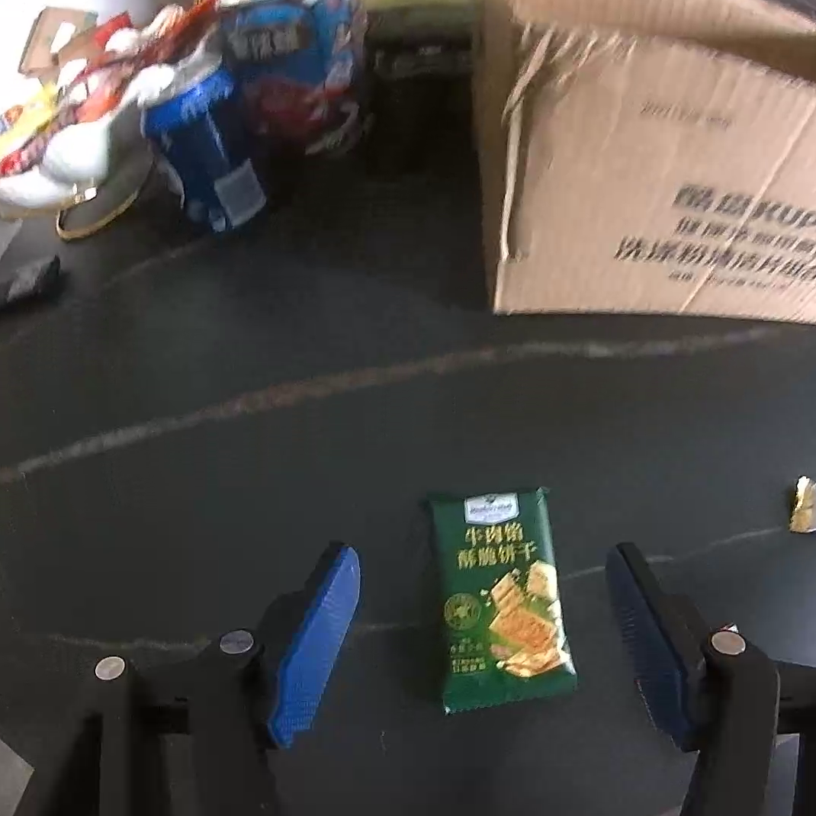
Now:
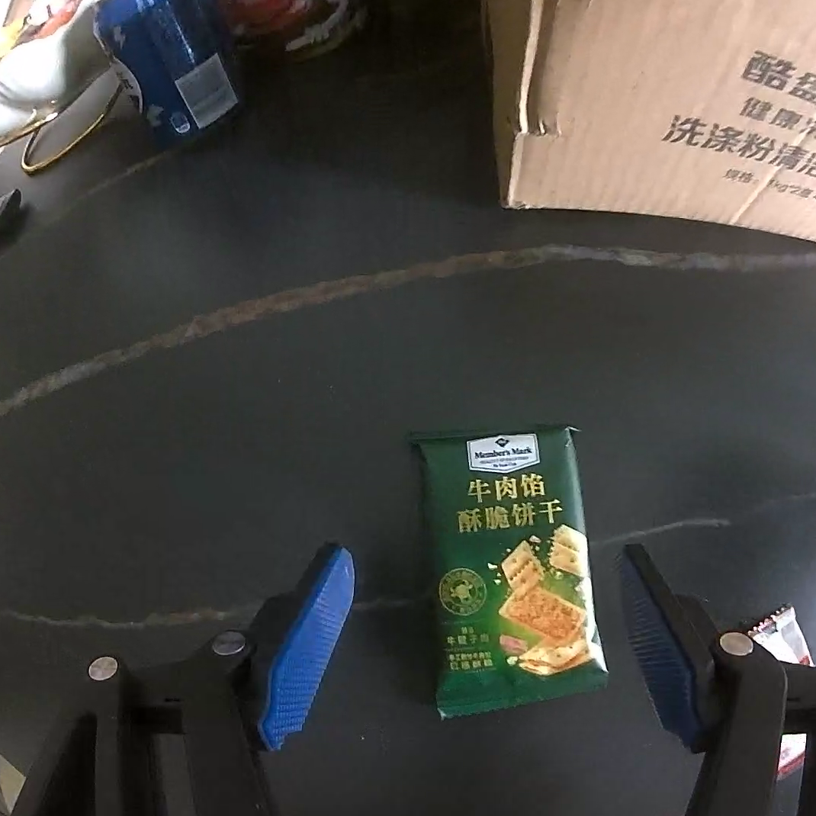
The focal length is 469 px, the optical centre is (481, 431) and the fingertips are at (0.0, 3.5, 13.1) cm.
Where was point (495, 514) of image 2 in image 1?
[486, 554]
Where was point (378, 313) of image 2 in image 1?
[393, 401]
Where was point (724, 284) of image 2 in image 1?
[674, 365]
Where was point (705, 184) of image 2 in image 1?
[653, 285]
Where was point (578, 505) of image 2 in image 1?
[549, 546]
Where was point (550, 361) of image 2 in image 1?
[529, 437]
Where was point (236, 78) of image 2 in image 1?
[264, 179]
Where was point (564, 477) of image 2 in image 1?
[538, 525]
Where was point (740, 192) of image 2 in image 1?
[683, 289]
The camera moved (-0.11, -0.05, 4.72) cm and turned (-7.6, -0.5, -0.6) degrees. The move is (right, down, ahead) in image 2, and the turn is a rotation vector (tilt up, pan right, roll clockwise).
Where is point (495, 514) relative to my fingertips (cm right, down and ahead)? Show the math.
In image 1: (486, 554)
Lens distortion: too large to triangulate
Depth by eye ≈ 13.4 cm
Right of the camera = (x - centre x) × depth / focal length = (495 - 481) × 13.4 / 469 = 0.4 cm
Down from the camera = (y - centre y) × depth / focal length = (514 - 431) × 13.4 / 469 = 2.4 cm
From the fingertips = (right, down, depth) - fingertips = (0.4, 2.4, 13.4) - (0.0, 3.5, 13.1) = (0.4, -1.1, 0.3) cm
If I closed now, would that point be between the fingertips? maybe
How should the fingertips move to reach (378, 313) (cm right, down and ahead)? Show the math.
In image 1: (393, 401)
Lens distortion: too large to triangulate
Depth by eye ≈ 16.1 cm
Right of the camera ≈ -3.7 cm
Down from the camera ≈ -4.2 cm
From the fingertips = (right, down, depth) - fingertips = (-3.7, -4.2, 16.1) - (0.0, 3.5, 13.1) = (-3.7, -7.7, 3.0) cm
If I closed now, would that point be between the fingertips? no
